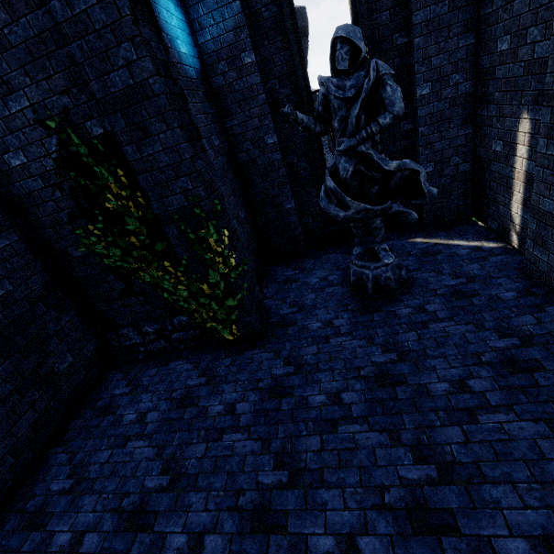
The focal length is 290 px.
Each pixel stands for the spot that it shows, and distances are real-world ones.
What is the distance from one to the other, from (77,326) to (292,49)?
21.7ft

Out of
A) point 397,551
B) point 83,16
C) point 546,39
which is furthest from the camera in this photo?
point 546,39

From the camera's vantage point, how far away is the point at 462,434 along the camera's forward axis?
313 cm

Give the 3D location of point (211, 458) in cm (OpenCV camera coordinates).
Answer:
(-82, 226, 367)

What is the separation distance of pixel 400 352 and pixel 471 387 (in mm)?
918

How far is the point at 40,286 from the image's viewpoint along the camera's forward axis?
4.86 metres

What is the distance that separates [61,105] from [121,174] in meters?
1.08

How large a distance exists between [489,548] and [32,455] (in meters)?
5.64

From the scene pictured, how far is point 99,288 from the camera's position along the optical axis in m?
5.35

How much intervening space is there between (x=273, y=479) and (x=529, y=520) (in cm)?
226

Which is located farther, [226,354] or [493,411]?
[226,354]

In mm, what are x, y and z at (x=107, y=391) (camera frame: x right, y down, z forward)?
(-3089, 2077, 5315)

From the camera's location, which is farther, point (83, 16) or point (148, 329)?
point (148, 329)

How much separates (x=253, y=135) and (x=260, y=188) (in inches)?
44.9

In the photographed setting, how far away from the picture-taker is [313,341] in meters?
4.91

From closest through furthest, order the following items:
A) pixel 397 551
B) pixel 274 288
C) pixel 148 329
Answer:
pixel 397 551 < pixel 148 329 < pixel 274 288

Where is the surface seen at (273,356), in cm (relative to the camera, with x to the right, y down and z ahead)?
(-6, 131, 488)

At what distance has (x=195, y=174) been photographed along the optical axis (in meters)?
3.85

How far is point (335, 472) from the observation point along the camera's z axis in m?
3.15

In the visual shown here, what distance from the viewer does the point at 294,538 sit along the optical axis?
277 centimetres

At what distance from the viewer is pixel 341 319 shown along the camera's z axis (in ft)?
17.0

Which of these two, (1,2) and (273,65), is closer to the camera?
(1,2)

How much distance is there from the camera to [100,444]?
434 centimetres
